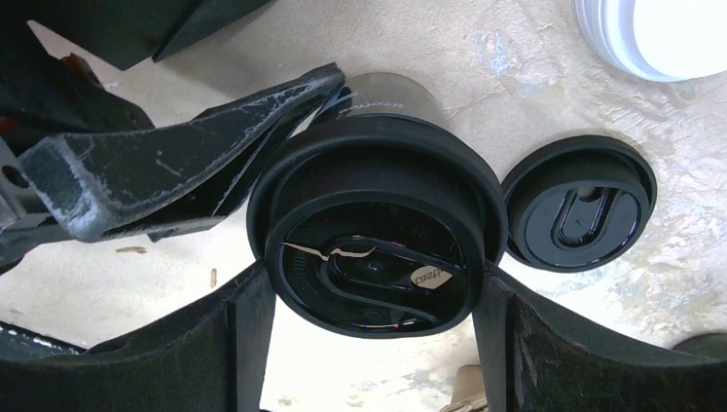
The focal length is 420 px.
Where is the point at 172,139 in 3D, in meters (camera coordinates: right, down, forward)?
(-0.053, -0.018, 0.121)

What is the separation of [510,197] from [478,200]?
117 millimetres

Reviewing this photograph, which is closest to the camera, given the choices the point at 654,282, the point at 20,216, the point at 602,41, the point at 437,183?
the point at 20,216

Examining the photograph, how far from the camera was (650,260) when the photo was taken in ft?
0.861

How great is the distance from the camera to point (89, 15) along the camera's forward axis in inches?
5.62

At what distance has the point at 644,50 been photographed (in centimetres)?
16.4

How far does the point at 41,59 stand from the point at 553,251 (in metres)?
0.241

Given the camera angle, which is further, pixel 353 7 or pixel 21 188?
pixel 353 7

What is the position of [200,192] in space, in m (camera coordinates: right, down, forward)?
(-0.060, -0.005, 0.158)

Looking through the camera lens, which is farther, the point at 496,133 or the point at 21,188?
the point at 496,133

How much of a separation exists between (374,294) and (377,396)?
0.265 m

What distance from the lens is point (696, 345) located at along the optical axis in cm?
29.4

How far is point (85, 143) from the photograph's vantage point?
0.309 feet

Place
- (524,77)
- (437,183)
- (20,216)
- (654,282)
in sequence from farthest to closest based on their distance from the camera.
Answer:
(654,282) → (524,77) → (437,183) → (20,216)

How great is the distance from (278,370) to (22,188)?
0.072 metres

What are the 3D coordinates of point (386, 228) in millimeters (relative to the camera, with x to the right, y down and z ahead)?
(7, 7, 127)

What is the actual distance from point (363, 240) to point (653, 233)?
0.217 metres

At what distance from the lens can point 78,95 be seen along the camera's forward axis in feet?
0.438

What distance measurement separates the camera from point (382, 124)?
118mm

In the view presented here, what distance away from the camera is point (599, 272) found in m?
0.270

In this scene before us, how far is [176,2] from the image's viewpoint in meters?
0.159

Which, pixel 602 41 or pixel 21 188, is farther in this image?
pixel 602 41

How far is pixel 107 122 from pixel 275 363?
0.107 metres
